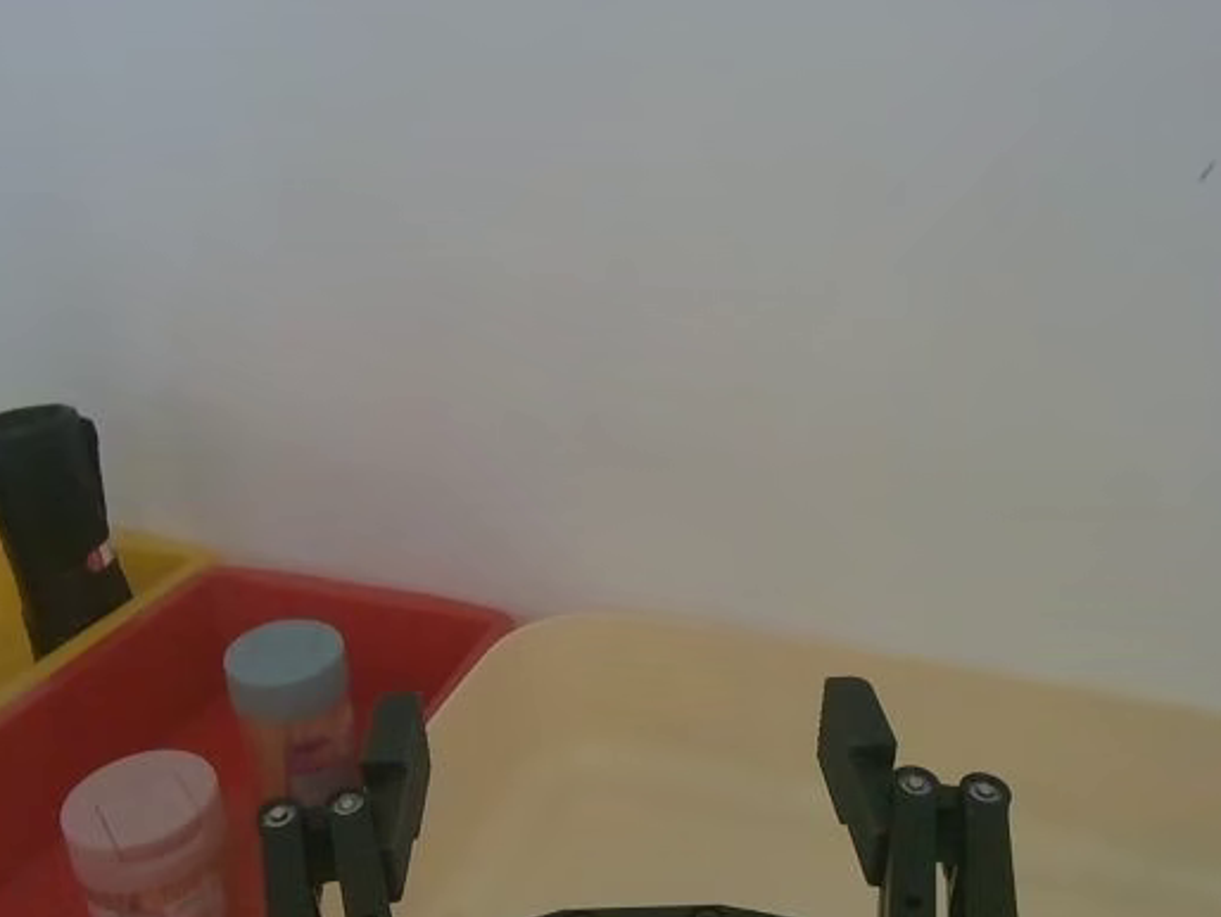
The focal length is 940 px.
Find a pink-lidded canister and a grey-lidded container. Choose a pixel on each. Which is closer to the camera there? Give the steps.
Pink-lidded canister: pixel (146, 830), depth: about 30.0 cm
Grey-lidded container: pixel (288, 668), depth: about 38.3 cm
Compare the depths: 30.0 < 38.3
Closer: pink-lidded canister
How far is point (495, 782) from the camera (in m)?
0.42
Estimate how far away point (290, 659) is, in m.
0.39
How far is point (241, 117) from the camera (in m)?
0.41
